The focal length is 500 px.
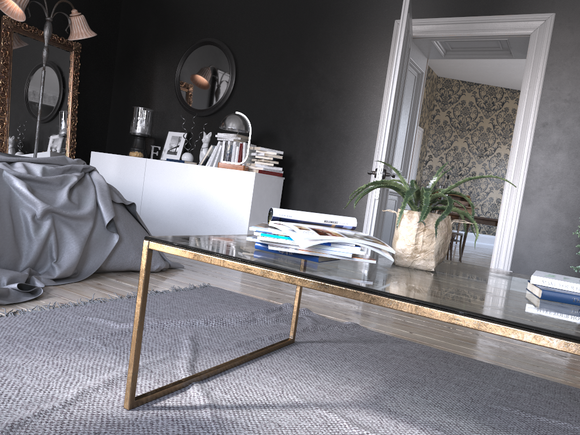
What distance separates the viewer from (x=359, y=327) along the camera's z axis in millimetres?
3009

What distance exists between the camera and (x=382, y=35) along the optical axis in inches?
195

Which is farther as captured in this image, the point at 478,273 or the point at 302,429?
the point at 478,273

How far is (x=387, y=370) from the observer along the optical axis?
2331 millimetres

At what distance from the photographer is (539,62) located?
4.24 meters

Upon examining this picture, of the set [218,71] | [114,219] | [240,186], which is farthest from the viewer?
[218,71]

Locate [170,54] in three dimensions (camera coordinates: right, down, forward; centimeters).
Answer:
(-150, -217, 631)

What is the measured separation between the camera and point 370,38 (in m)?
5.00

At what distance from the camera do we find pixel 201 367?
204 cm

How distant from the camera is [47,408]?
152 cm

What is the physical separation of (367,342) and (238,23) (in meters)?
4.39

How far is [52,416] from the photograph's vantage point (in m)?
1.50

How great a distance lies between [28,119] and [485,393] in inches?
220

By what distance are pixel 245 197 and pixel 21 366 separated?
328 centimetres

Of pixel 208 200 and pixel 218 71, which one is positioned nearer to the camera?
pixel 208 200

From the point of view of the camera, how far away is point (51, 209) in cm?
311

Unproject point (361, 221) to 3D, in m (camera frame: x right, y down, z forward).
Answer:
(0.72, -0.06, 5.05)

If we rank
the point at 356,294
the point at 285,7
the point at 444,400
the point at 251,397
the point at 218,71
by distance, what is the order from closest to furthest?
the point at 356,294, the point at 251,397, the point at 444,400, the point at 285,7, the point at 218,71

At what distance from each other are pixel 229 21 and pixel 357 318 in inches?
162

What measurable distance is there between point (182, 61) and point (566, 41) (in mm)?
4143

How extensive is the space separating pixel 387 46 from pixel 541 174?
1894 mm

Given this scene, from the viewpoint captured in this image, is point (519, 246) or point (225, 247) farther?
point (519, 246)

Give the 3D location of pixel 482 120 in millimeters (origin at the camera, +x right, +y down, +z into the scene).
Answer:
(4653, -2580, 12152)
